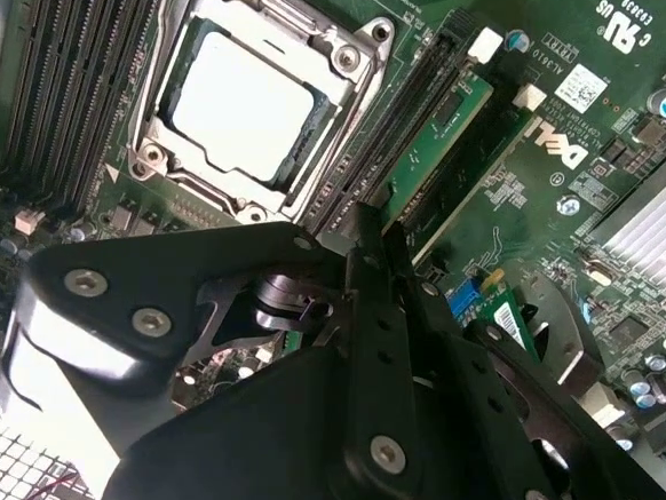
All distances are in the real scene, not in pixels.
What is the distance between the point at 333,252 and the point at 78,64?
12.4cm

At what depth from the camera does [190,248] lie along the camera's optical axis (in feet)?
0.31

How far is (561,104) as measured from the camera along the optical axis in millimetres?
154

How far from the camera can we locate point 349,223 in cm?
15.4

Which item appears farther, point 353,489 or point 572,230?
point 572,230

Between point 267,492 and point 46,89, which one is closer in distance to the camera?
point 267,492

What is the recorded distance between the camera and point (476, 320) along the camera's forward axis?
12.4cm

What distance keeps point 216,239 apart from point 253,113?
0.252 ft

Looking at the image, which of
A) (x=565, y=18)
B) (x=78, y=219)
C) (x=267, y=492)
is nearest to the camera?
(x=267, y=492)

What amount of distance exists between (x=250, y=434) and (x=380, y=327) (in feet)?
0.12

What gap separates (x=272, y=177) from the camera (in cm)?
17.5

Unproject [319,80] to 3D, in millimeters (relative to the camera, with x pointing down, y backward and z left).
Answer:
(-58, -156, 4)

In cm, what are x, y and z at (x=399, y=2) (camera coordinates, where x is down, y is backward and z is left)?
(-8.0, -14.6, -2.2)

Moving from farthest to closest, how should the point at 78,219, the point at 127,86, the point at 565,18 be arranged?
the point at 78,219, the point at 127,86, the point at 565,18

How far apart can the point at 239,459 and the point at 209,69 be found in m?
0.14

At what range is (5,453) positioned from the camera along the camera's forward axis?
1.079ft

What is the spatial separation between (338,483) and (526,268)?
0.15 metres

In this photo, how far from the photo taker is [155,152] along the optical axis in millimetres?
178

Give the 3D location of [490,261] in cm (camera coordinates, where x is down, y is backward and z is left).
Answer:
(0.5, -18.5, -6.5)

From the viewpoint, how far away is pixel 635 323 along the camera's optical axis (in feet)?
0.61

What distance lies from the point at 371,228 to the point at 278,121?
2.07 inches

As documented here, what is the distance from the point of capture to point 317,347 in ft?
0.30

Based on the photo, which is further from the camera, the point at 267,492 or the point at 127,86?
the point at 127,86
